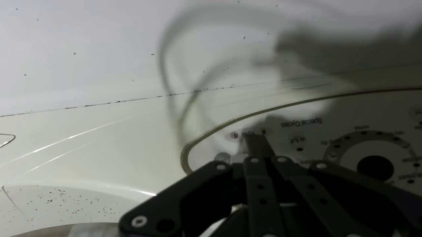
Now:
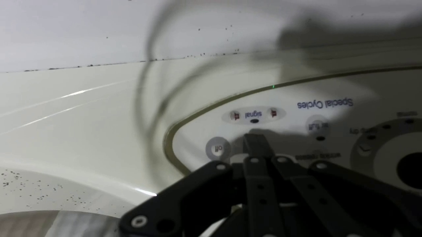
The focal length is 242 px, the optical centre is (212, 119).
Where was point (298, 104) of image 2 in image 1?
[281, 124]
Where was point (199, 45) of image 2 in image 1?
[203, 83]
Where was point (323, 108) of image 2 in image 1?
[300, 126]
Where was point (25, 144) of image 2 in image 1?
[71, 167]
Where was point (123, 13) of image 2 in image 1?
[147, 63]
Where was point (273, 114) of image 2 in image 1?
[263, 132]
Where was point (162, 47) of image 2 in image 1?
[175, 85]
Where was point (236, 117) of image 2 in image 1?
[235, 136]
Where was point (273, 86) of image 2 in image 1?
[261, 111]
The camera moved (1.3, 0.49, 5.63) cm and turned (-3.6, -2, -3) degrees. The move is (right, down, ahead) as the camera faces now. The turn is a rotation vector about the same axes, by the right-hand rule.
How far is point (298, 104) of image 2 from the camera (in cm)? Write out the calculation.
In image 1: (281, 124)
Lens distortion: small
With the camera's turn undone = (281, 124) rotated by (3.6, 2, 3) degrees = (290, 113)
Disparity in y = 113 - 104 = 9 px, too small to triangulate
Estimated depth: about 18.4 cm
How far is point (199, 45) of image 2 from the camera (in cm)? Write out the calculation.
In image 1: (203, 83)
Lens distortion: small
With the camera's turn undone = (203, 83) rotated by (3.6, 2, 3) degrees = (214, 67)
Disparity in y = 67 - 45 = 22 px
Pixels from centre = 67 - 119 = -52 px
Depth = (focal length * move down - pixels from centre * move ahead) / disparity = (242 * 0.49 - (-52) * 5.63) / 22 = (118.58 - (-292.76)) / 22 = 411.34 / 22 = 18.7 cm
